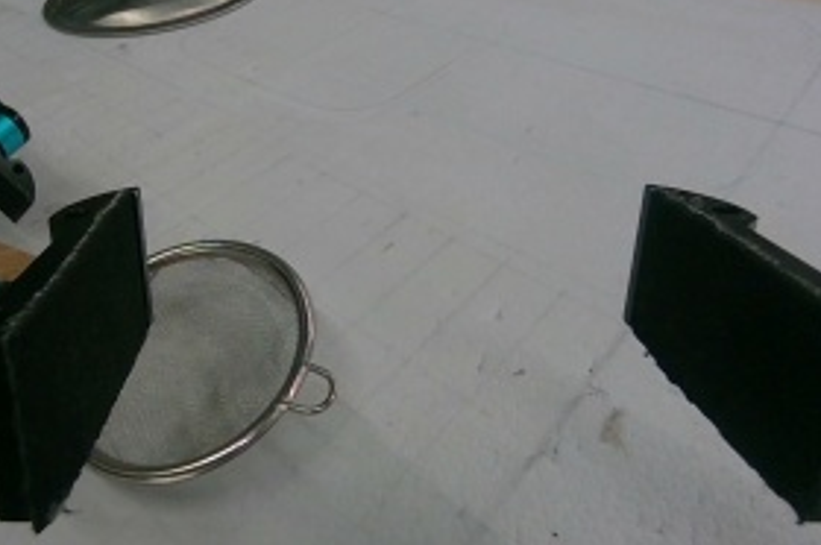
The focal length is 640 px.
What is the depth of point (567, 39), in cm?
31.8
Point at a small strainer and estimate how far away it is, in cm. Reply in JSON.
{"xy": [221, 367], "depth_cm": 17.7}
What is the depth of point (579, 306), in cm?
18.4
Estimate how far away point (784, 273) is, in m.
0.071
